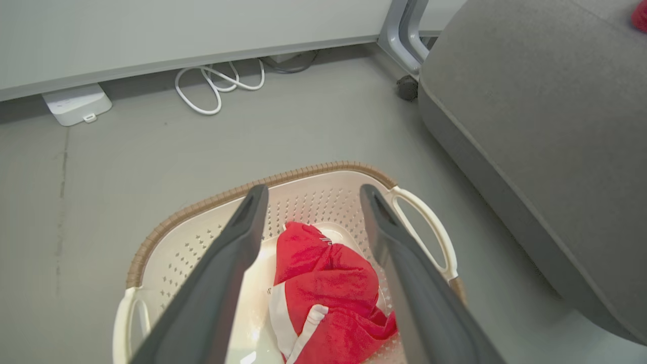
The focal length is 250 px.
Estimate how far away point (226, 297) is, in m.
0.063
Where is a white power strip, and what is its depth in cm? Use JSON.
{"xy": [76, 103], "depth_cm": 42.8}
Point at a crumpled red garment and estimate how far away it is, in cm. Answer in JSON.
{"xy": [328, 293], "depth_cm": 29.0}
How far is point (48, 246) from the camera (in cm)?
32.9
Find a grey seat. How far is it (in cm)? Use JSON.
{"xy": [530, 111], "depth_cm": 33.2}
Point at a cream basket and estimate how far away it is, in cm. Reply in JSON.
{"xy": [172, 223], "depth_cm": 23.3}
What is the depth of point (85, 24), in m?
0.351
